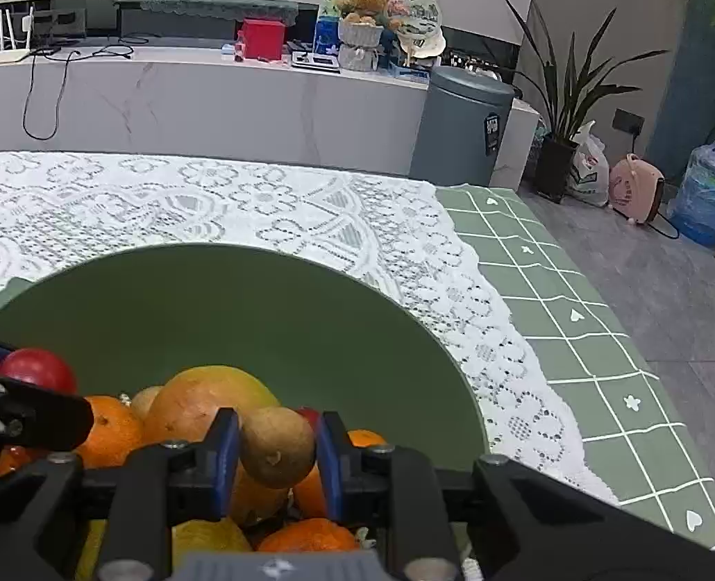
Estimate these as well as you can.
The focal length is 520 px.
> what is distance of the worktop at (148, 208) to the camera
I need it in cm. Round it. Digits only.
42
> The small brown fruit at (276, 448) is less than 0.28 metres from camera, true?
Yes.
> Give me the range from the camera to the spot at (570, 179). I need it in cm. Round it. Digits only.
181
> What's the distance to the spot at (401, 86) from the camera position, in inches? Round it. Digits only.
59
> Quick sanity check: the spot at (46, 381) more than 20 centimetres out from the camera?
No.
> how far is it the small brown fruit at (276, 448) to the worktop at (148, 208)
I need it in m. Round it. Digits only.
0.34
